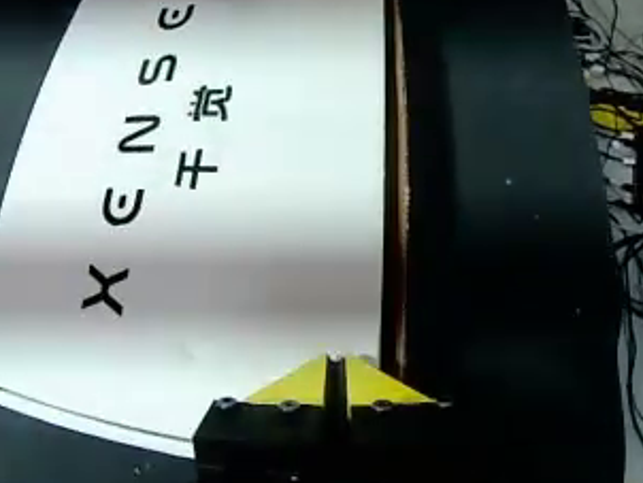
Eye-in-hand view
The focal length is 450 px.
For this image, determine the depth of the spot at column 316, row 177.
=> It's roughly 4.9 inches from the lens.
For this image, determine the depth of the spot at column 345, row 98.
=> It's roughly 5.2 inches from the lens.
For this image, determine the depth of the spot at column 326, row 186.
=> It's roughly 4.8 inches from the lens.
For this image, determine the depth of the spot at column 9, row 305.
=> It's roughly 4.9 inches from the lens.
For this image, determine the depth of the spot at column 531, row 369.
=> It's roughly 5.6 inches from the lens.
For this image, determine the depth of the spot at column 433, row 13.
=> It's roughly 7.5 inches from the lens.
